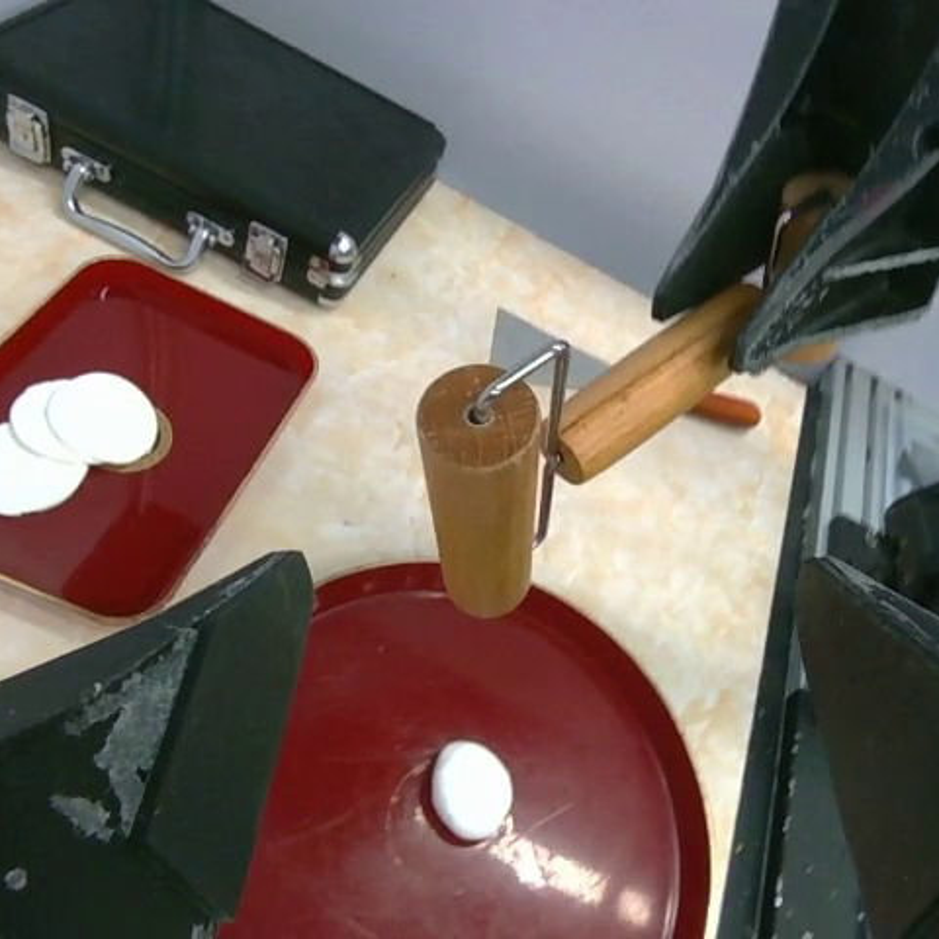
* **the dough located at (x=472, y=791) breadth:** 44 millimetres
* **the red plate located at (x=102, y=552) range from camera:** 471 millimetres
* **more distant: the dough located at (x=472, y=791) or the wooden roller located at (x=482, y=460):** The dough
